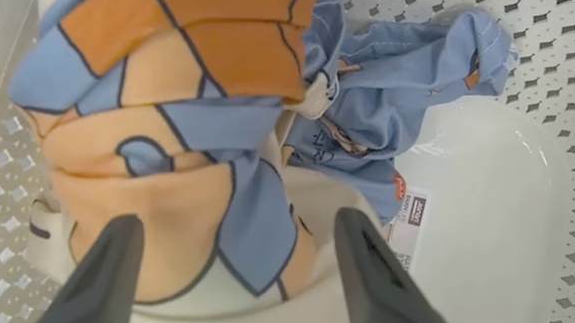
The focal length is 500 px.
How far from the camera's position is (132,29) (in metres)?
0.103

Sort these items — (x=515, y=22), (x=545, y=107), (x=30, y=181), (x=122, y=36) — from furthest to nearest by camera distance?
1. (x=545, y=107)
2. (x=515, y=22)
3. (x=30, y=181)
4. (x=122, y=36)

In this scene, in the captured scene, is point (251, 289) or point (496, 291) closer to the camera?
point (251, 289)

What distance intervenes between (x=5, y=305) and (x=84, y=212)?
0.274 ft

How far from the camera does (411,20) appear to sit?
20.8 cm

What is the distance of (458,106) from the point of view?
256 mm

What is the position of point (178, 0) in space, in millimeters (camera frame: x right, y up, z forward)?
(-23, 34, 104)

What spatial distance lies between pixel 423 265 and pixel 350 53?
0.115m

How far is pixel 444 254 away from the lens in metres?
0.257

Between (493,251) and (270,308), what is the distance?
0.600 ft

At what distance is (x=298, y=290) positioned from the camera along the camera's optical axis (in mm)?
113

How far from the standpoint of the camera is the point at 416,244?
256 millimetres

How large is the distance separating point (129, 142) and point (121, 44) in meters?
0.021

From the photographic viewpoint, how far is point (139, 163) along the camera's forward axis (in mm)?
104

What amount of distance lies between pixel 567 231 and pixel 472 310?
2.33 inches

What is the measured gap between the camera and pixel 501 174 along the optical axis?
0.260 m

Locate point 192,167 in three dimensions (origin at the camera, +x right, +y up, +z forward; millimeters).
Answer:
(-20, -1, 103)

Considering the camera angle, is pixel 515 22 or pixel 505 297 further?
pixel 505 297

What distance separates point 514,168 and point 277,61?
0.629 feet

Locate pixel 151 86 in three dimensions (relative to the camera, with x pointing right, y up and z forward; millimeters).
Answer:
(-29, 16, 103)

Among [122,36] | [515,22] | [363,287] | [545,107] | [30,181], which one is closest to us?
[363,287]

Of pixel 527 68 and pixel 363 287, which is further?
pixel 527 68

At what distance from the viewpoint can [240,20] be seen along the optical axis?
0.355 ft
